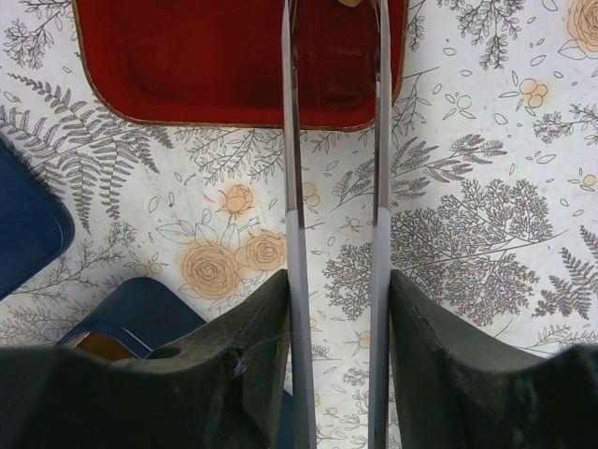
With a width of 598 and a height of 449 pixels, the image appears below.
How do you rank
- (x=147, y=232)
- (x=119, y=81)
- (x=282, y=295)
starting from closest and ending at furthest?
1. (x=282, y=295)
2. (x=119, y=81)
3. (x=147, y=232)

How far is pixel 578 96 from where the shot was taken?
216 mm

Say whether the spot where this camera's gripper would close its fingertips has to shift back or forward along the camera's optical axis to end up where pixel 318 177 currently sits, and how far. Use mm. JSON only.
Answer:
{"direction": "forward", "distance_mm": 103}

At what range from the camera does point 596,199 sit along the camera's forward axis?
9.24 inches

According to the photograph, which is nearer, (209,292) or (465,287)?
(465,287)

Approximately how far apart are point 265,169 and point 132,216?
0.311 ft

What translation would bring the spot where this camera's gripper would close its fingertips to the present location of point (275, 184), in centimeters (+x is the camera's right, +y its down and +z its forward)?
(-2.9, -4.5, 10.8)

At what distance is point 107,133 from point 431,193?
20.1 centimetres

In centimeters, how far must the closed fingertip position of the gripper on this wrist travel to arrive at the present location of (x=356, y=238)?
11.7

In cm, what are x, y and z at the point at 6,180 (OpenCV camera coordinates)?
(-18.4, -2.8, 27.4)

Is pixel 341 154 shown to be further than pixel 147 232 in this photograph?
No

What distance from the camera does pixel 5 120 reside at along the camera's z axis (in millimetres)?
261

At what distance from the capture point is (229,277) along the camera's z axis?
0.283 metres

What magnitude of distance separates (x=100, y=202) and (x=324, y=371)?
0.195 meters

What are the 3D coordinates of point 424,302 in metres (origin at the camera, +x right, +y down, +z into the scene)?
(0.034, 0.021, 0.104)

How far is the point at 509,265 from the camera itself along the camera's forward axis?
0.256m

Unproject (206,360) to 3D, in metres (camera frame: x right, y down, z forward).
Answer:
(-0.015, 0.023, 0.069)

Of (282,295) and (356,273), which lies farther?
(356,273)

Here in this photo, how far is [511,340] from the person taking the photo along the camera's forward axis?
276mm

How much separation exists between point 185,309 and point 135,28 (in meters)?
0.177

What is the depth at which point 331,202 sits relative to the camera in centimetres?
25.6

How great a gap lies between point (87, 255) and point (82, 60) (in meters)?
0.129

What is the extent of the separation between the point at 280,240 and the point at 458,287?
125mm

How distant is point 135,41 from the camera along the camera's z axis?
23.6cm

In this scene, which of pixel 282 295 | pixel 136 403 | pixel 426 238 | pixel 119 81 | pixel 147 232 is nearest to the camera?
pixel 136 403

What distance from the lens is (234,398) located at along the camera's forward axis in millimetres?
68

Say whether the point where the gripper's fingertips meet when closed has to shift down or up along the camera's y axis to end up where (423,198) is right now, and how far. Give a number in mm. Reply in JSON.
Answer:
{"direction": "up", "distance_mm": 36}
